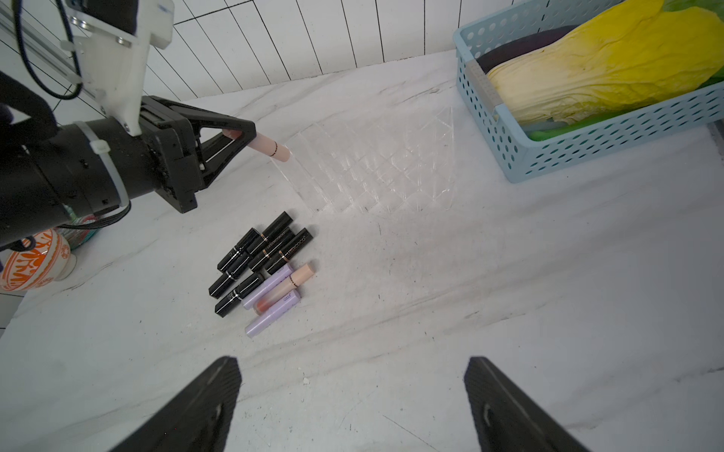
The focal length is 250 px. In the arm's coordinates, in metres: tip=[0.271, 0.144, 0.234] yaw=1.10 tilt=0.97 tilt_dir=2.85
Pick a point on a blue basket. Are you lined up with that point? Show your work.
Blue basket: pixel (526, 159)
Where the gripper would land, going straight down: (401, 368)
Error right in the picture: about 0.159 m
Error up in the picture: about 0.194 m
Picture right, in the arm's axes = (cos(yaw), sin(yaw)) = (cos(1.10), sin(1.10)) = (0.454, 0.891)
Picture up, in the arm's axes = (-sin(yaw), cos(yaw)) = (-0.891, 0.454)
Move = error right * picture right + error up * picture up = 0.159 * (0.454, 0.891) + 0.194 * (-0.891, 0.454) = (-0.101, 0.230) m
Goal = tip + move = (0.271, 0.144) + (-0.101, 0.230) = (0.170, 0.374) m
Distance to move = sqrt((-0.101)^2 + 0.230^2) = 0.251 m
Lined up (within 0.02 m)? 0.251 >= 0.02, so no
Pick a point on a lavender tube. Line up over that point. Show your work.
Lavender tube: pixel (290, 300)
Where the gripper would land, going straight down: (401, 368)
Error right in the picture: about -0.139 m
Error up in the picture: about 0.075 m
Picture right, in the arm's axes = (cos(yaw), sin(yaw)) = (cos(1.10), sin(1.10)) = (0.454, 0.891)
Picture up, in the arm's axes = (-sin(yaw), cos(yaw)) = (-0.891, 0.454)
Move = error right * picture right + error up * picture up = -0.139 * (0.454, 0.891) + 0.075 * (-0.891, 0.454) = (-0.130, -0.090) m
Goal = tip + move = (0.271, 0.144) + (-0.130, -0.090) = (0.141, 0.054) m
Distance to move = sqrt((-0.130)^2 + (-0.090)^2) = 0.158 m
Lined up to begin with (within 0.02 m)? 0.158 >= 0.02, so no
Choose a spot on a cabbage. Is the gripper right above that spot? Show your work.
Cabbage: pixel (642, 54)
Where the gripper would land, going straight down: (401, 368)
Error right in the picture: about 0.278 m
Error up in the picture: about 0.273 m
Picture right, in the arm's axes = (cos(yaw), sin(yaw)) = (cos(1.10), sin(1.10)) = (0.454, 0.891)
Picture up, in the arm's axes = (-sin(yaw), cos(yaw)) = (-0.891, 0.454)
Move = error right * picture right + error up * picture up = 0.278 * (0.454, 0.891) + 0.273 * (-0.891, 0.454) = (-0.117, 0.372) m
Goal = tip + move = (0.271, 0.144) + (-0.117, 0.372) = (0.154, 0.516) m
Distance to move = sqrt((-0.117)^2 + 0.372^2) = 0.390 m
Lined up (within 0.02 m)? 0.390 >= 0.02, so no
